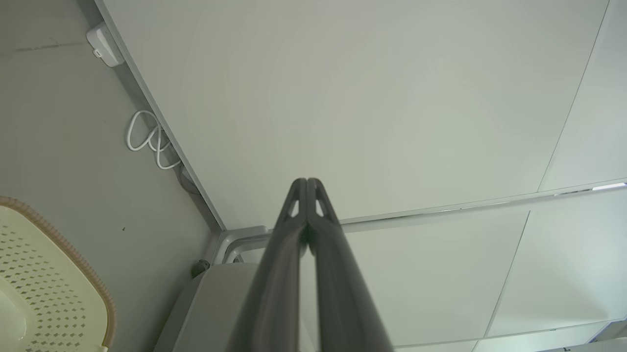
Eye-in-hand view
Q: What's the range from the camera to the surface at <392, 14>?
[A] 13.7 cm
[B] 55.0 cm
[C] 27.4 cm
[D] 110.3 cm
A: [B]
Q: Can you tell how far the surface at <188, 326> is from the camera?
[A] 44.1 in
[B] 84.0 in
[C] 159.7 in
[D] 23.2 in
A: [D]
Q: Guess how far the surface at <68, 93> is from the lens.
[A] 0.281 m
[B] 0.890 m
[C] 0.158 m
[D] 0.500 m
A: [D]
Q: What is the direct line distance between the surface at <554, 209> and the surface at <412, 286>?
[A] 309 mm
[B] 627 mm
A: [B]
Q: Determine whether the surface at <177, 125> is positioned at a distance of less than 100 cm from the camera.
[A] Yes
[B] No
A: [A]
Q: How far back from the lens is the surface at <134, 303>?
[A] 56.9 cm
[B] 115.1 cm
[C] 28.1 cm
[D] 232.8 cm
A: [A]
